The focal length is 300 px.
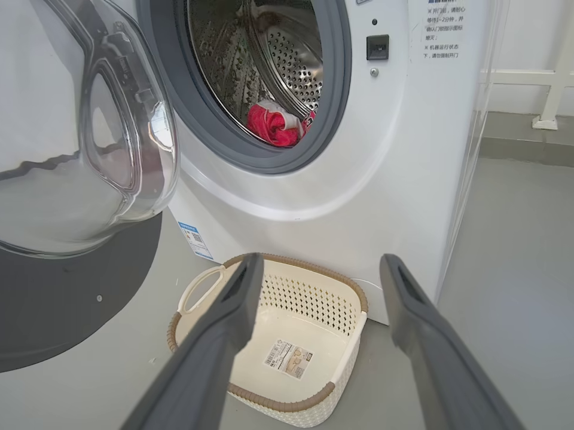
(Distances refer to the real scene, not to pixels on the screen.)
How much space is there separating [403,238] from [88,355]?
0.693m

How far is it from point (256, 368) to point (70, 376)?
39.7cm

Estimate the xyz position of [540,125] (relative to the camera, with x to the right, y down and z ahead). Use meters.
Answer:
(0.871, -0.315, 0.944)

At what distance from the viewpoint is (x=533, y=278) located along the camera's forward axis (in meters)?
0.562

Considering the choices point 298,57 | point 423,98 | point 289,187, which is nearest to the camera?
point 423,98

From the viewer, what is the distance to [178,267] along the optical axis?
0.822m

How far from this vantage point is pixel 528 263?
0.596 meters

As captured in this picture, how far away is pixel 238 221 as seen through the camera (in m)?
0.581

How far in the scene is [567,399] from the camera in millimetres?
373

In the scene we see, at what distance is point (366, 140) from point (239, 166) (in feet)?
0.774

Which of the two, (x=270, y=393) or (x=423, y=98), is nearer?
(x=423, y=98)

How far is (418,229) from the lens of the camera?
1.180 ft

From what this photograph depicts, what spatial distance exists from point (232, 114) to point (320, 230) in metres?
0.282

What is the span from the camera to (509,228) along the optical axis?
0.692m

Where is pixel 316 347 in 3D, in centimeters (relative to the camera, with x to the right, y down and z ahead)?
(5.6, 25.3, 53.7)

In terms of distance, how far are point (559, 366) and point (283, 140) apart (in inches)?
23.63

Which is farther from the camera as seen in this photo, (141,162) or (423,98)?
(141,162)

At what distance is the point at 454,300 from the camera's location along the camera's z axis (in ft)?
1.832

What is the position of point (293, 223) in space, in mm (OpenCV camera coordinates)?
(11, 15, 489)

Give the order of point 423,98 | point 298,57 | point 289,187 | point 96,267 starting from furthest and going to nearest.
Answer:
point 298,57, point 289,187, point 96,267, point 423,98

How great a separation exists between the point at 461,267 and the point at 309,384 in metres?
0.421

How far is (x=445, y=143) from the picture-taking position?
286 mm

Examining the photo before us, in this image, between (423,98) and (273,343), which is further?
(273,343)
